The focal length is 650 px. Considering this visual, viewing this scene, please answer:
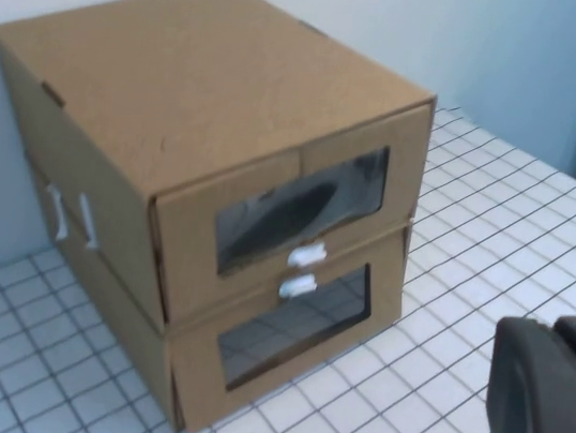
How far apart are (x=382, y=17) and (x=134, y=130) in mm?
512

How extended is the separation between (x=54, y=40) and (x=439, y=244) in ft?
1.605

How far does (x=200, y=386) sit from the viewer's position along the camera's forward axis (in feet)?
1.845

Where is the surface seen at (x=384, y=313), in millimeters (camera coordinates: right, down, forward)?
(102, 102, 682)

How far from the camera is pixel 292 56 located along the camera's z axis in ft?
1.949

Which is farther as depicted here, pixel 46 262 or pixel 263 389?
pixel 46 262

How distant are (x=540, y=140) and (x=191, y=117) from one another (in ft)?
3.290

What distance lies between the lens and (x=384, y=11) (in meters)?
0.889

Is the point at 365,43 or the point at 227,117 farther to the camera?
the point at 365,43

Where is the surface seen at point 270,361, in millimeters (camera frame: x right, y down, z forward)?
(-17, 138, 615)

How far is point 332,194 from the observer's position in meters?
0.535

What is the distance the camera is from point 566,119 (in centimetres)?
133.2

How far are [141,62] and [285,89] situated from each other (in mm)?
133

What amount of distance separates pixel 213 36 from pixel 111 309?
10.98 inches

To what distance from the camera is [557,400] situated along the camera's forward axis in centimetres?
8.5

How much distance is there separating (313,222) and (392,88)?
131 millimetres

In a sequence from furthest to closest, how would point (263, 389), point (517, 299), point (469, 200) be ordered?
point (469, 200) > point (517, 299) > point (263, 389)

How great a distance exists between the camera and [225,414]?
605 millimetres

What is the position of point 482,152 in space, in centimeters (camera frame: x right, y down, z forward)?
(29.0, -9.5, 96.9)

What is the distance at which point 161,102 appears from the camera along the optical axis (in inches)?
20.67

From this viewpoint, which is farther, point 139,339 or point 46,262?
point 46,262

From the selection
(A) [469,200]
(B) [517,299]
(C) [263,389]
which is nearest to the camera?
(C) [263,389]

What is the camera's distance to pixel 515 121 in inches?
48.24
